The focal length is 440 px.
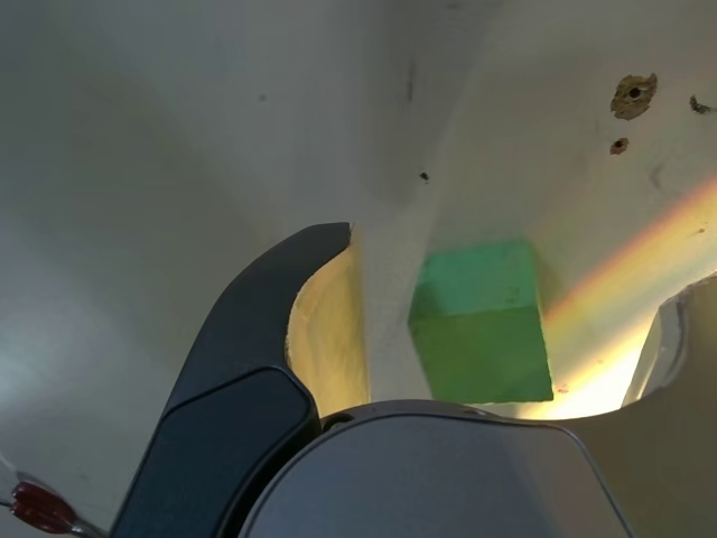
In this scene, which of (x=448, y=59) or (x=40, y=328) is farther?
(x=40, y=328)

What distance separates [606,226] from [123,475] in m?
0.382

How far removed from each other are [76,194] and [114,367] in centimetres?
11.8

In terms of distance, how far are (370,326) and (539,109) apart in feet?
0.362

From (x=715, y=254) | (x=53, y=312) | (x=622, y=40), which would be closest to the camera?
(x=622, y=40)

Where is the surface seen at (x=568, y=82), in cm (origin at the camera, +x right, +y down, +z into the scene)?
(6.2, -5.5, 12.6)

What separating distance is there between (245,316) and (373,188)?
9.1cm

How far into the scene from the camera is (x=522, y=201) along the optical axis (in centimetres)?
14.8

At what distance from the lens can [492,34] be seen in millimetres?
125

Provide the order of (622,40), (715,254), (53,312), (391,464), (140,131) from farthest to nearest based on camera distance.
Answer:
(53,312)
(140,131)
(715,254)
(622,40)
(391,464)

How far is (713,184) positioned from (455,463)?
0.132m

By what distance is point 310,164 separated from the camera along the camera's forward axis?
0.532 ft

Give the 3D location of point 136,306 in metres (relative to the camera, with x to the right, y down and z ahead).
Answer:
(-0.117, 0.020, 0.232)

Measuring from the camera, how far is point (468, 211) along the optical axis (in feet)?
0.510

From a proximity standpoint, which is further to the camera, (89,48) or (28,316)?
(28,316)

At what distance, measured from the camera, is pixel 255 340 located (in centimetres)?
7.8

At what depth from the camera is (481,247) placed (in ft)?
0.528

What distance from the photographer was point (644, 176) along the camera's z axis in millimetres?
134

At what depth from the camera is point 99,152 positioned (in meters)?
0.185

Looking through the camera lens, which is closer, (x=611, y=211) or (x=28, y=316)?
(x=611, y=211)

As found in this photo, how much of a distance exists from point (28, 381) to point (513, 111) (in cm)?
35.3

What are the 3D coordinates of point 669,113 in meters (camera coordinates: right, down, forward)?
(0.090, -0.045, 0.124)

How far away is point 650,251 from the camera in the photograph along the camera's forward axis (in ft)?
0.480
